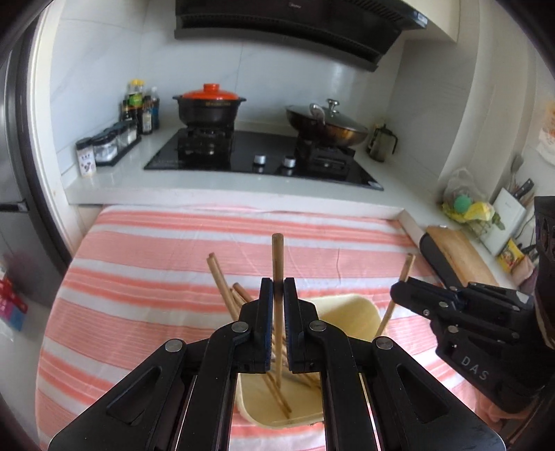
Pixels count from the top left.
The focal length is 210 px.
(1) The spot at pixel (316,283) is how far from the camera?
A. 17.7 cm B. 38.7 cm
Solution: B
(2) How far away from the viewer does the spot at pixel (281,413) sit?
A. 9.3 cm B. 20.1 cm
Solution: B
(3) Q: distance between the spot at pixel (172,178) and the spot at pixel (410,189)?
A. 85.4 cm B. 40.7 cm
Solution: A
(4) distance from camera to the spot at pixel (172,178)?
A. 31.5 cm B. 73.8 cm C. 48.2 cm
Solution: C
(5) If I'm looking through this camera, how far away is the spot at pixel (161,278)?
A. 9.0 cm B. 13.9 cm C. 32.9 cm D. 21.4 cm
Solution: C
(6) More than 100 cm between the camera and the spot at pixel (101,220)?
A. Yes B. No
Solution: B
